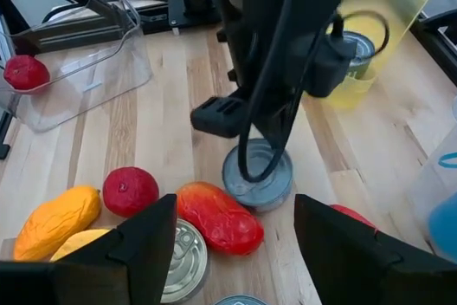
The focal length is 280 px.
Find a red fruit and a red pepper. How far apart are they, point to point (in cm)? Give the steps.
Red fruit: pixel (131, 187), depth ≈ 33.3 cm
Red pepper: pixel (230, 229), depth ≈ 29.4 cm
Gap across the image ≈ 12.1 cm
Depth gap = 33.3 - 29.4 = 3.9 cm
Straight-line distance = √(gap across the image² + depth gap²) = √(12.1² + 3.9²) = 12.7 cm
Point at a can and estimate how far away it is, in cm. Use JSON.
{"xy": [263, 195], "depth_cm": 32.9}
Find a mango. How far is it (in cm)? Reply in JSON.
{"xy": [63, 216], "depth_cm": 33.2}
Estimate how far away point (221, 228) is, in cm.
29.7
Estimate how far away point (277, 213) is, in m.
0.349
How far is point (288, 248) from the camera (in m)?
0.326
